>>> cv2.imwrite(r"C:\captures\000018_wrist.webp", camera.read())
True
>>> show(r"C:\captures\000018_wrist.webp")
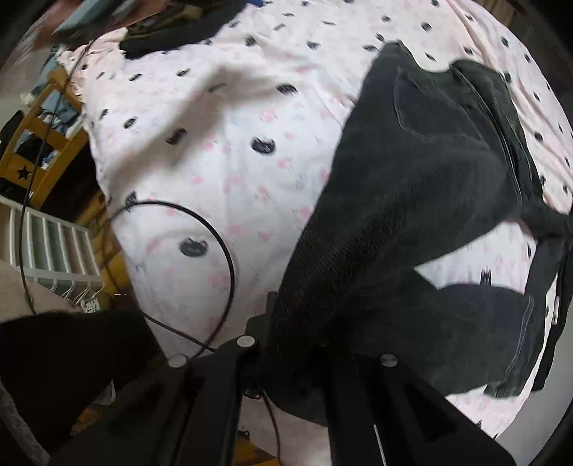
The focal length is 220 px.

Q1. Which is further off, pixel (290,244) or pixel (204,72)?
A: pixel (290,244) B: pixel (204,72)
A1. B: pixel (204,72)

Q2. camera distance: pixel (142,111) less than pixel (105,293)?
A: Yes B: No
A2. A: Yes

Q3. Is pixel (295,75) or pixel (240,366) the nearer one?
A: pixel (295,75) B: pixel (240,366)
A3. B: pixel (240,366)

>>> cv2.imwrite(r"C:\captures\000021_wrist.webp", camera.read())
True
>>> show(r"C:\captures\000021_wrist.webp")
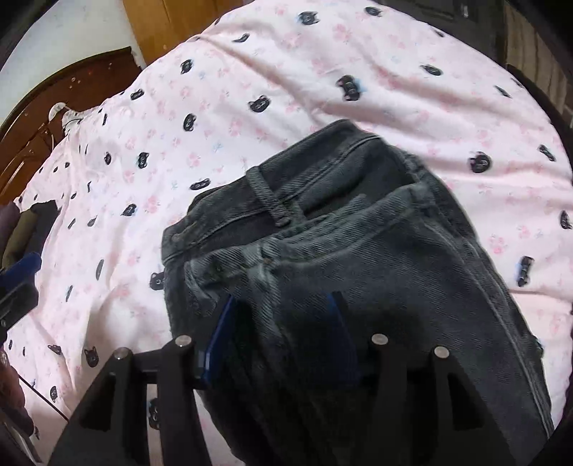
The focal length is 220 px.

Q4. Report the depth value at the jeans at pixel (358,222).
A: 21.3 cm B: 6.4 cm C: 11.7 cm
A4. C: 11.7 cm

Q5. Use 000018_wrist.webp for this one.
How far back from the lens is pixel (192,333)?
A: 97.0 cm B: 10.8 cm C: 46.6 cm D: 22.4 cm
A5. D: 22.4 cm

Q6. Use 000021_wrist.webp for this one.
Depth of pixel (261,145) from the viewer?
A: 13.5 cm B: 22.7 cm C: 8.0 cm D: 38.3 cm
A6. B: 22.7 cm

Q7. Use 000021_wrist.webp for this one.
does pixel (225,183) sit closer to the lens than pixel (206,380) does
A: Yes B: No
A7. B: No

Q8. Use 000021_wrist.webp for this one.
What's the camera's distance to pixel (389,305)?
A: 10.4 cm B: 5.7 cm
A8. A: 10.4 cm

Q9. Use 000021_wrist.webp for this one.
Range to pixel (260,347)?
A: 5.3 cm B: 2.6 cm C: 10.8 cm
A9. C: 10.8 cm

